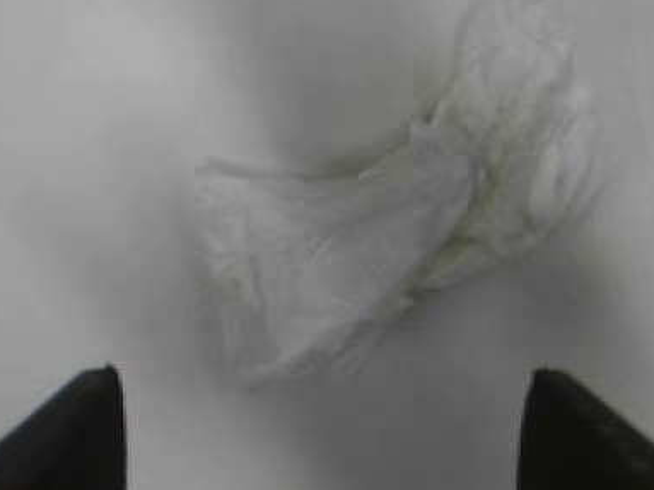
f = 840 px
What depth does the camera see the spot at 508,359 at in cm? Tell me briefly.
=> The depth of the spot at 508,359 is 23.1 centimetres.
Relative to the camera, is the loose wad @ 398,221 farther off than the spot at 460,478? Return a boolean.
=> False
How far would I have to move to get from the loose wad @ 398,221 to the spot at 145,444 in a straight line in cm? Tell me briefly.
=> The 3D distance between the loose wad @ 398,221 and the spot at 145,444 comes to 9.2 centimetres.
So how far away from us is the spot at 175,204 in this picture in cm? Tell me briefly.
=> Measured from the camera, the spot at 175,204 is 21.1 centimetres away.
